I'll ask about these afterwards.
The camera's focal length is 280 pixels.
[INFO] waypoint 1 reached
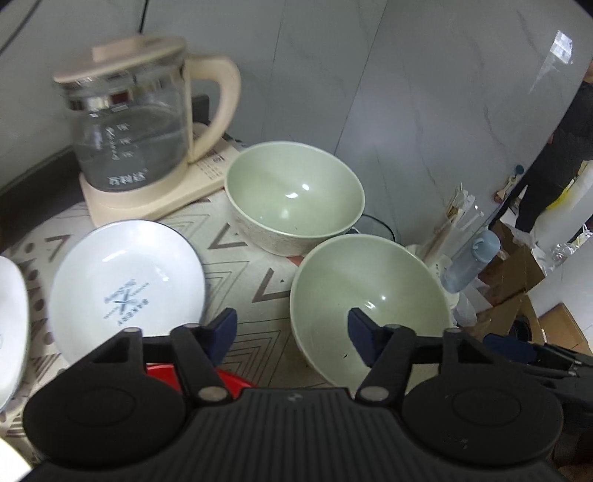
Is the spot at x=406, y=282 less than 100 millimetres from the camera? no
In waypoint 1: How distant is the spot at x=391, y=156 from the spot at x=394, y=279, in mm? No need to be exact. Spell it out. six hundred eighty-eight millimetres
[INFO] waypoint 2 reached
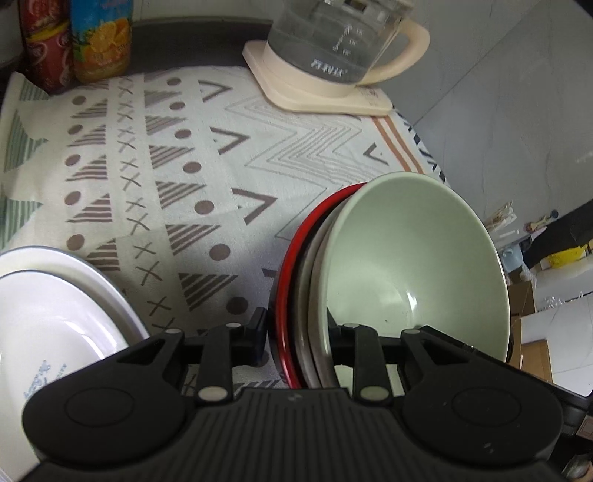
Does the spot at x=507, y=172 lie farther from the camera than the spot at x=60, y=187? yes
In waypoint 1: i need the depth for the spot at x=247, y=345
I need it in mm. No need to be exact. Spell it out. two hundred forty-three millimetres
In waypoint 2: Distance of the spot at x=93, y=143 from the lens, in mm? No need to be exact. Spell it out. two hundred eight millimetres
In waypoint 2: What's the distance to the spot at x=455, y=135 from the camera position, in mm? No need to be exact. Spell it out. eight hundred sixteen millimetres
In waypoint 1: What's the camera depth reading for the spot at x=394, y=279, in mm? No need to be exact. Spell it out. two hundred sixty-four millimetres
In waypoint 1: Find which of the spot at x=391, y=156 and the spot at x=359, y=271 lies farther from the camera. the spot at x=391, y=156
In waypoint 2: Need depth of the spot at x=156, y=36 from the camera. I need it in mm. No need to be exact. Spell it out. two hundred sixty-five millimetres
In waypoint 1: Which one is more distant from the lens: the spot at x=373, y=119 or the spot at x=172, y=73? the spot at x=373, y=119
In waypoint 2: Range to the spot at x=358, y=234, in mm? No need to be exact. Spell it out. one hundred seventy-three millimetres
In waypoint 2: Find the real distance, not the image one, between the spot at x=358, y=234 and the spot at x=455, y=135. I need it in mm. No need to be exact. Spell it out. nine hundred thirty millimetres
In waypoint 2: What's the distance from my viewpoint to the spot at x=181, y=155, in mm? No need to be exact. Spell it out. two hundred thirty-nine millimetres
